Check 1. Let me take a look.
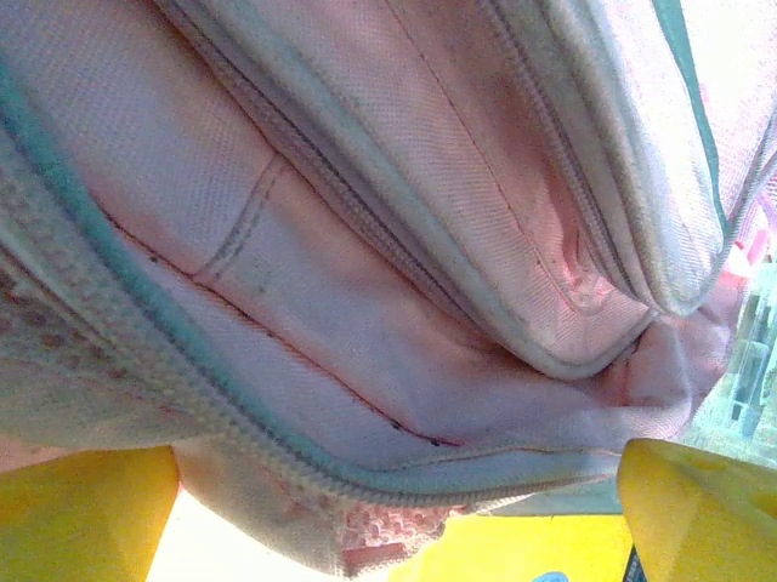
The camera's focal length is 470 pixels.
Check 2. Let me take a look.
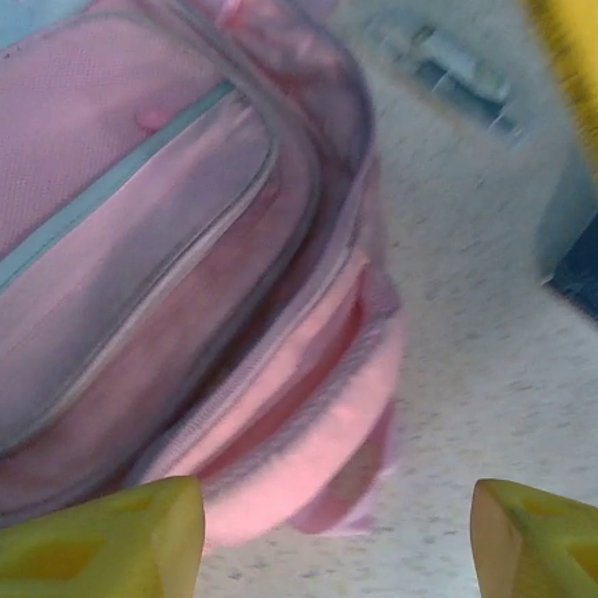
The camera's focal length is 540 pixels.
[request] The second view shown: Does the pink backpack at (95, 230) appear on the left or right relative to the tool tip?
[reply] left
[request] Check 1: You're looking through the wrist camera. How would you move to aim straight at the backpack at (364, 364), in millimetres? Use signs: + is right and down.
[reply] (-6, -14)
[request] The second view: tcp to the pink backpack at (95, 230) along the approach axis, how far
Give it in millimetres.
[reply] 151
